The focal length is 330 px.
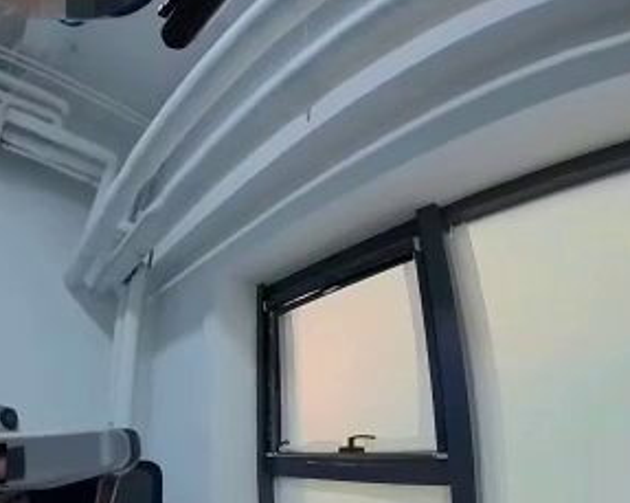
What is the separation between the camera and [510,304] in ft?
3.21

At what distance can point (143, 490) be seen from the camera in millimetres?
984

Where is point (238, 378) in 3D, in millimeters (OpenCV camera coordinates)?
(-353, 563, 1392)

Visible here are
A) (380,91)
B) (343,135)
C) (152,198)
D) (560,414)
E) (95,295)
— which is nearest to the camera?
(560,414)

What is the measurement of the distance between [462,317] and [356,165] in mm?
618

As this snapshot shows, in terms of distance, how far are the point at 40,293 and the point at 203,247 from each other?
116.5 centimetres

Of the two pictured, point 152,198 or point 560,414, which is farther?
point 152,198

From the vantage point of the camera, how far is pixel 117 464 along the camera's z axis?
0.15m

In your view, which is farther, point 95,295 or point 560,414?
point 95,295

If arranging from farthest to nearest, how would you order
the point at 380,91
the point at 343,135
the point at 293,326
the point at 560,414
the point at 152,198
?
1. the point at 152,198
2. the point at 293,326
3. the point at 343,135
4. the point at 380,91
5. the point at 560,414

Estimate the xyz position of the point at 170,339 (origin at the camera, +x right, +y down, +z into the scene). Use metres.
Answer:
(-0.830, 0.466, 1.741)

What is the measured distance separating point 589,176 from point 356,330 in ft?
3.28

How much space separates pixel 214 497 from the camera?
40.85 inches

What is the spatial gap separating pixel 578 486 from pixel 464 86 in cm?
121.3

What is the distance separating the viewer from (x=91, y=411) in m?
1.67

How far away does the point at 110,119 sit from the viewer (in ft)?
7.78

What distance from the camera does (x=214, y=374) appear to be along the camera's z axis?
1316 millimetres

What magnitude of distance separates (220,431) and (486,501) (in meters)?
1.05

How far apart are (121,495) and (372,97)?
168.6 cm

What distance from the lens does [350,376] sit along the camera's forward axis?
1.25 meters

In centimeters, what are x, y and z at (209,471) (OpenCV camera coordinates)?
(-44.2, 87.3, 110.5)

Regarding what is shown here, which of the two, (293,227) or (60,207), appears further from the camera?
(60,207)

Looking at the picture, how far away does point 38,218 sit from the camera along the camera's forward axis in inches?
76.41
